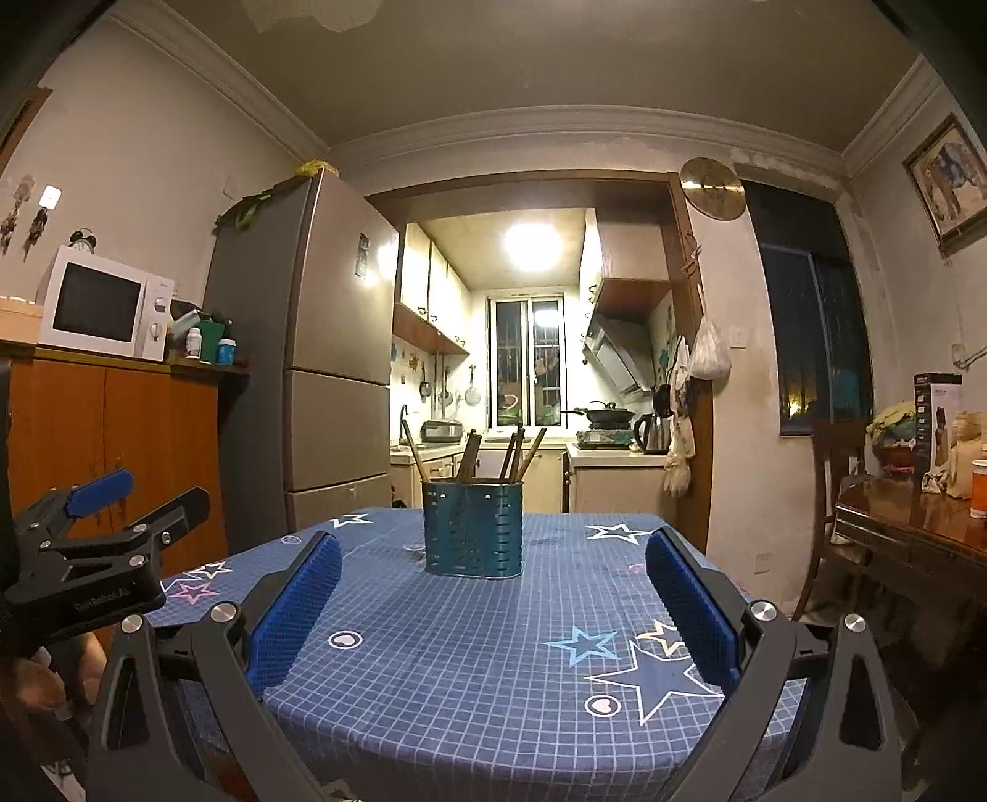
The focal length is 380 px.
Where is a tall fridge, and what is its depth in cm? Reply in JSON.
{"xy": [303, 282], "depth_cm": 96.2}
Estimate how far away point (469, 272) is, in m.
3.248
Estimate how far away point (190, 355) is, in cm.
78.7
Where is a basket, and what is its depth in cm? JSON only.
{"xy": [470, 522], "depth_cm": 51.7}
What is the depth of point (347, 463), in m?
1.187
